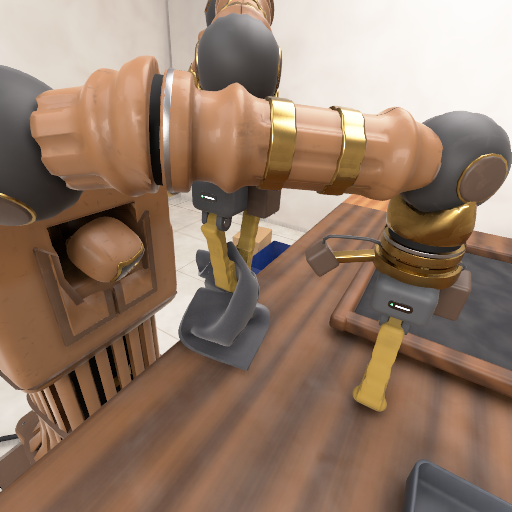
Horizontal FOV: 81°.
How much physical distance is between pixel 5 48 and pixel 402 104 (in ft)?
7.809

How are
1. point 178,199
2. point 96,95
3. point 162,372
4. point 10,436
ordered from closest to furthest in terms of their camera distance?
point 96,95 < point 162,372 < point 10,436 < point 178,199

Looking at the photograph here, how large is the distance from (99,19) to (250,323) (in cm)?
266.8

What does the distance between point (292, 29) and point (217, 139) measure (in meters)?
2.421

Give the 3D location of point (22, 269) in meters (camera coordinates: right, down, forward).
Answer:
(-0.307, 0.018, 0.394)

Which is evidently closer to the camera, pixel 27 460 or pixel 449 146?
pixel 449 146

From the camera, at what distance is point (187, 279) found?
6.179ft

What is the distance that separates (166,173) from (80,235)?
0.366 m

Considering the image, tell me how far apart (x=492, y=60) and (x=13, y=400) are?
2.743 meters

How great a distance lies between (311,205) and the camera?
248.7cm

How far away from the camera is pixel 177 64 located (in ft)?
8.603

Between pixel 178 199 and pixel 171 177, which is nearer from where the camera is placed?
pixel 171 177

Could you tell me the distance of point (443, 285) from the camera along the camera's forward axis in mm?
238

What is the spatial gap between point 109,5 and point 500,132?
2.833m

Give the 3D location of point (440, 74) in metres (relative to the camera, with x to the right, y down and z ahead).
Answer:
(1.075, -1.058, 1.749)

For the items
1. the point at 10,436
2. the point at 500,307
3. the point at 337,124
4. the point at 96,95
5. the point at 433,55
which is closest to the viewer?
the point at 96,95

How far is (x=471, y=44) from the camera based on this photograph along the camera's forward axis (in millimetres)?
1634

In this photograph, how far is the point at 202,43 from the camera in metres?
0.233

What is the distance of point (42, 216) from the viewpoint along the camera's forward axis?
0.633ft

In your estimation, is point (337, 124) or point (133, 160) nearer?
point (133, 160)

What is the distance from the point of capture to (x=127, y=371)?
652 mm

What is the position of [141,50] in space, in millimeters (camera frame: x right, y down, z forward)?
(-924, -1659, 2422)

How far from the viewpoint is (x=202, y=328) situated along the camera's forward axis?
0.349 m
